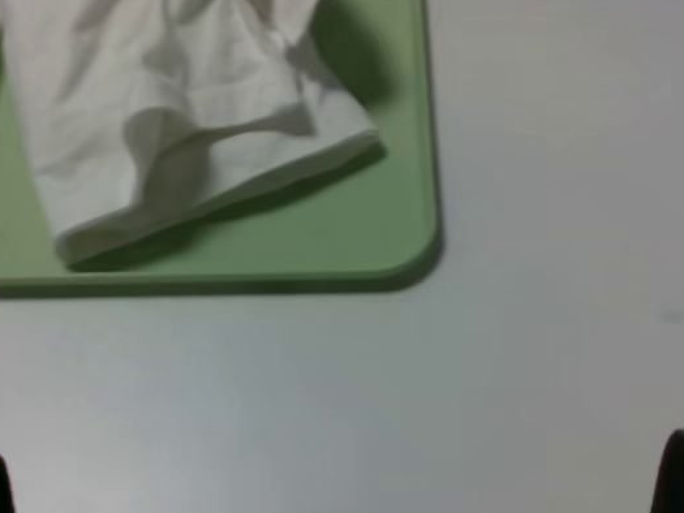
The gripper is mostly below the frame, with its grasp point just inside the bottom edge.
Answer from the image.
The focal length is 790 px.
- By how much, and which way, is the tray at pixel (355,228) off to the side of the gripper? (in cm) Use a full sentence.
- The side offset from the fingertips to the tray at pixel (355,228) works out to 2.4 cm right.
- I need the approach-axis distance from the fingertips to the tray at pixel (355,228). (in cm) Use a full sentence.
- For the fingertips to be even with the tray at pixel (355,228), the arm must advance 27.0 cm.
